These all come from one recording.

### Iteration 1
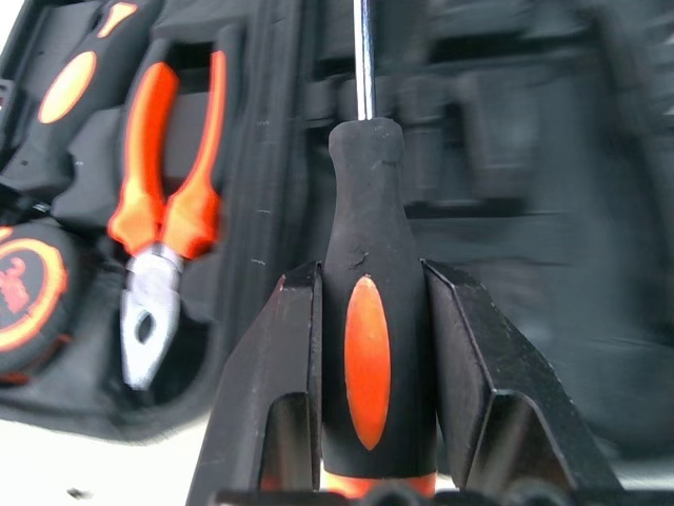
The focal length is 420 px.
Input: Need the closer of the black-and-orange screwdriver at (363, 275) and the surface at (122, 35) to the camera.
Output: the black-and-orange screwdriver at (363, 275)
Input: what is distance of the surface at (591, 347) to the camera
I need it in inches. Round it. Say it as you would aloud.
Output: five inches

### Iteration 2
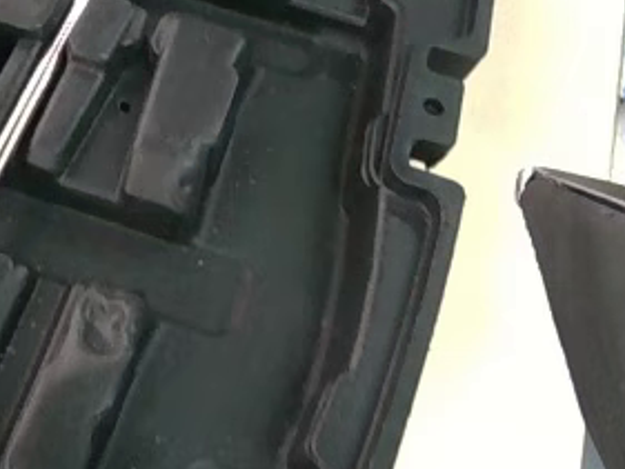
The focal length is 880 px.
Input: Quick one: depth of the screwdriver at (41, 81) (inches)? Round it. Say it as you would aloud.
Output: eight inches
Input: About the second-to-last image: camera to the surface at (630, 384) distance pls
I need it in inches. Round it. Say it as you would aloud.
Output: five inches

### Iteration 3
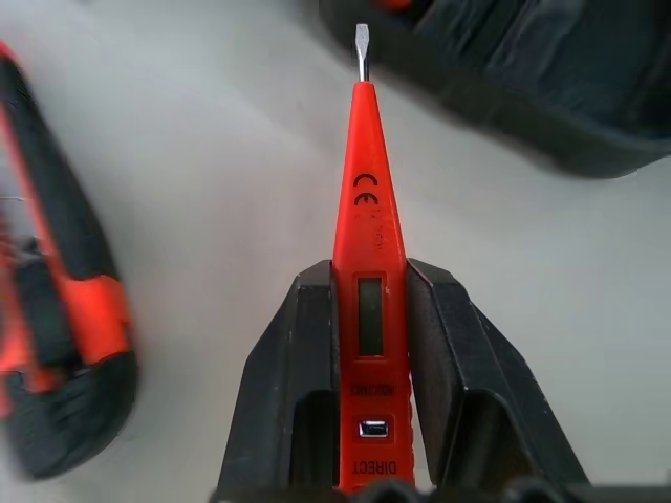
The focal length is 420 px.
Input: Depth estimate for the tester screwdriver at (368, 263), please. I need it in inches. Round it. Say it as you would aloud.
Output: three inches
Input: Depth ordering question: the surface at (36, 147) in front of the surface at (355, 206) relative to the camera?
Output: no
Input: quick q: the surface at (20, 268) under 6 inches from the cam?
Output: yes
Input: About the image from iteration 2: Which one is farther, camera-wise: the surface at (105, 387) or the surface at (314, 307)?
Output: the surface at (314, 307)
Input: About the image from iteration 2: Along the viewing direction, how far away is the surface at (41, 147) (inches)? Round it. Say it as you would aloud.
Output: seven inches

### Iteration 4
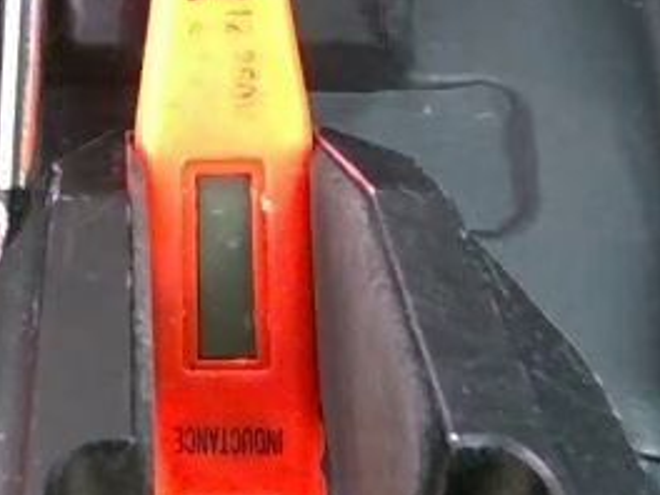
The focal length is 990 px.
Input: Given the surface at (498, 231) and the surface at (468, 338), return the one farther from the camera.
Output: the surface at (498, 231)
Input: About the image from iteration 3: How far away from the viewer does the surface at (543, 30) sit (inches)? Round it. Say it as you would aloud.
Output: five inches
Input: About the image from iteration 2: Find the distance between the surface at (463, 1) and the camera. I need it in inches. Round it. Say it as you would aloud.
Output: nine inches

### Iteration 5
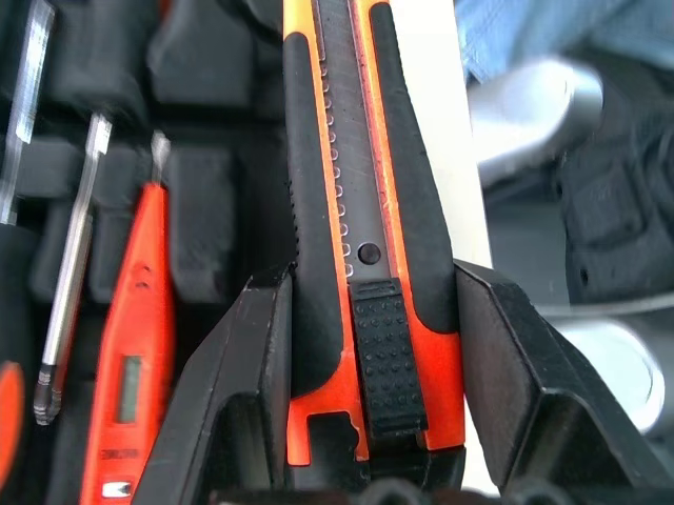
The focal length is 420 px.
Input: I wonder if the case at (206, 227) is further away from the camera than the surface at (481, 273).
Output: yes
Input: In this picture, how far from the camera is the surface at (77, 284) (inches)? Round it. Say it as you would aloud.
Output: five inches

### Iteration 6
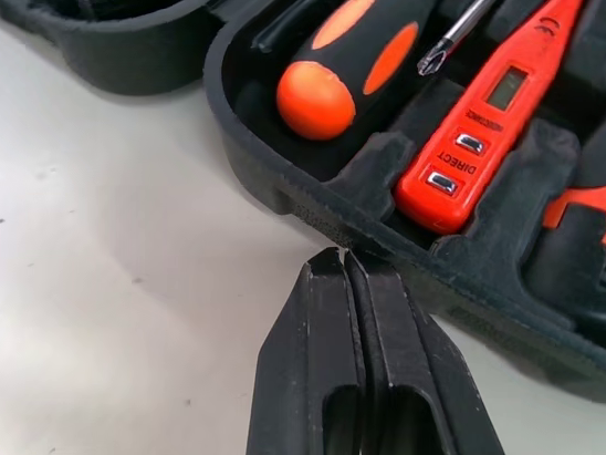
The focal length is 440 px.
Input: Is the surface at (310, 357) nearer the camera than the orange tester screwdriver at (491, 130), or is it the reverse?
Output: the surface at (310, 357)
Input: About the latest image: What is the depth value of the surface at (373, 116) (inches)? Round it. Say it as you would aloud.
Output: five inches
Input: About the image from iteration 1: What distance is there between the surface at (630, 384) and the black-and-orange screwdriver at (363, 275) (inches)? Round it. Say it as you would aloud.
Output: four inches
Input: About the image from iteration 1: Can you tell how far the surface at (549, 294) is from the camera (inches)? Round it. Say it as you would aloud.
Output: five inches
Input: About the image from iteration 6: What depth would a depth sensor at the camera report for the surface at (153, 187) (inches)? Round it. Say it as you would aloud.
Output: five inches
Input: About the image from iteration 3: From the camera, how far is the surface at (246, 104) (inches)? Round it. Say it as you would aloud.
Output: five inches
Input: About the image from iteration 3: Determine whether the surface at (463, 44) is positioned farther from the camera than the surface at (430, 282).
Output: yes
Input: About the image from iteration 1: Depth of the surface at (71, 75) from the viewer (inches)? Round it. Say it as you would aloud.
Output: seven inches
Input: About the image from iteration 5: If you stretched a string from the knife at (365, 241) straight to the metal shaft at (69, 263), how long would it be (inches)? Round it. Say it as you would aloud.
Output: three inches
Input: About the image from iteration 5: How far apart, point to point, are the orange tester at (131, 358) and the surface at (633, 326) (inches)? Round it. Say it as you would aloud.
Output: twelve inches
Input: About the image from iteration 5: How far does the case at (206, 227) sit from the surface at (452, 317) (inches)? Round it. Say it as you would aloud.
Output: three inches
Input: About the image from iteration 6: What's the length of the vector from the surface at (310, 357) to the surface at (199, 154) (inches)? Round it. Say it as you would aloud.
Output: three inches
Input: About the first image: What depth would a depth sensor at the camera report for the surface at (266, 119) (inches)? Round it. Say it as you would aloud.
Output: six inches
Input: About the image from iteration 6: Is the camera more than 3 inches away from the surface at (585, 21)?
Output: yes
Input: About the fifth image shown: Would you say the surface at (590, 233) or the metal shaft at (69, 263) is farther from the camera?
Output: the surface at (590, 233)
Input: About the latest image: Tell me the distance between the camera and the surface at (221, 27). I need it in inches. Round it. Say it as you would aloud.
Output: five inches
